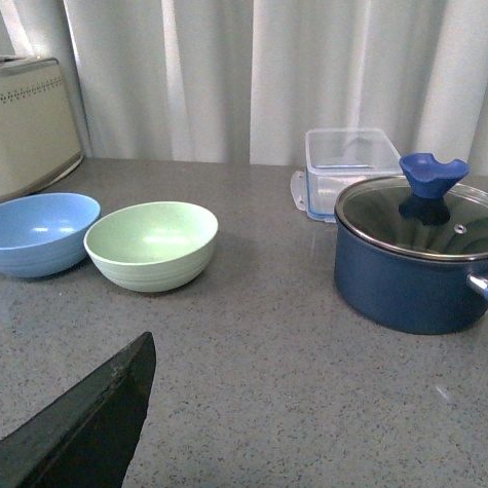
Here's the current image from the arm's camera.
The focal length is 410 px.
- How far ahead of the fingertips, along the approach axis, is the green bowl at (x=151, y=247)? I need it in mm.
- Close to 344 millimetres.
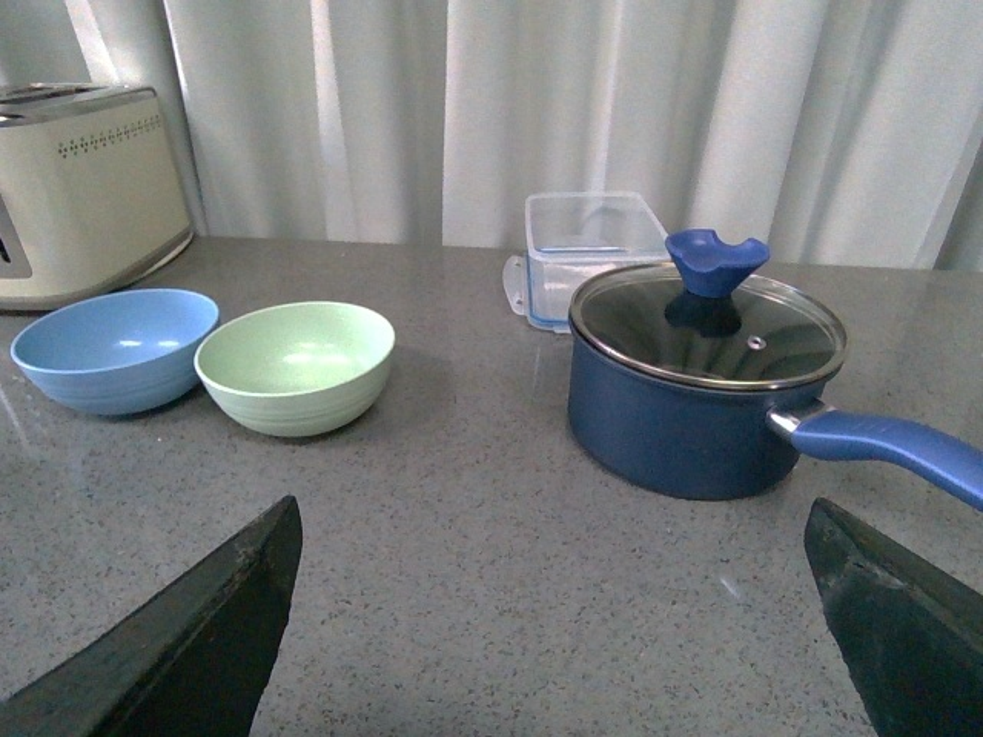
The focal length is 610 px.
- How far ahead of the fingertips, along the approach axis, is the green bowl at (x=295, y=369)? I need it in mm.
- Close to 345 millimetres.
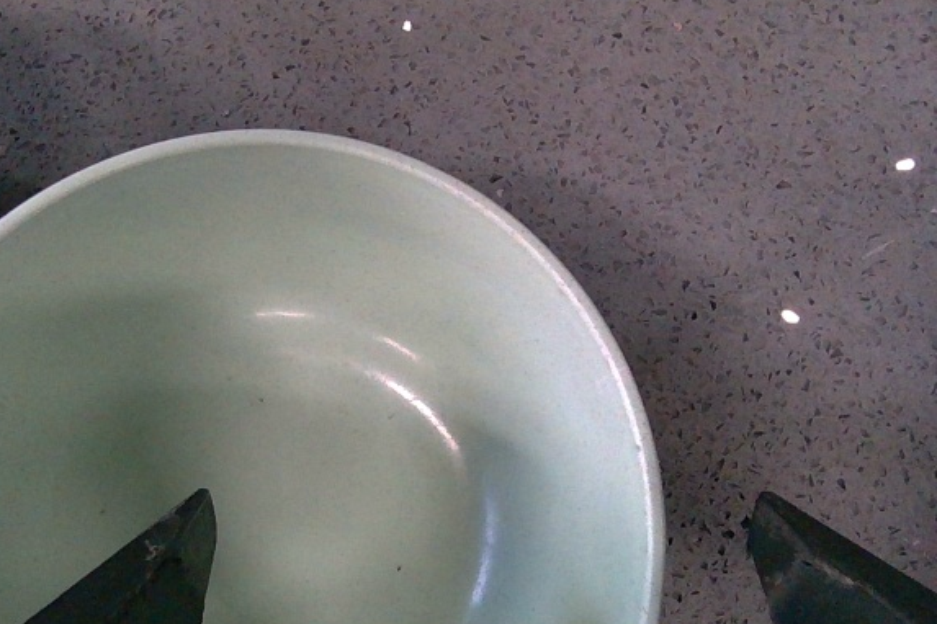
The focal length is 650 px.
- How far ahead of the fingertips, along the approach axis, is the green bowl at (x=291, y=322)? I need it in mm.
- Close to 61 millimetres.
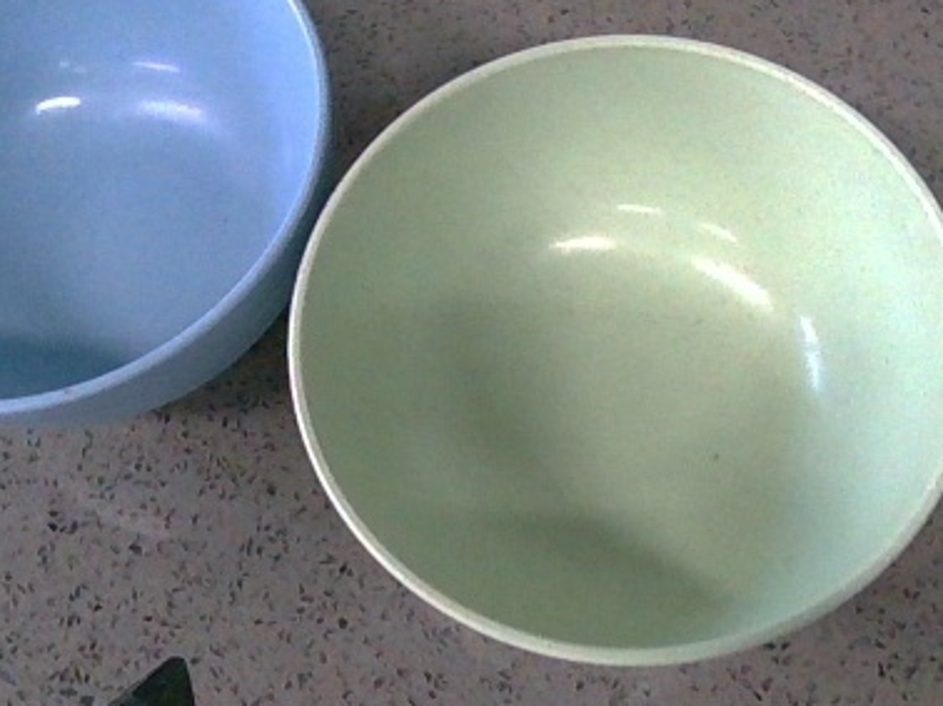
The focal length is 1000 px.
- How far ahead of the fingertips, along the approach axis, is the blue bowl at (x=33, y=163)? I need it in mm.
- Close to 198 millimetres.
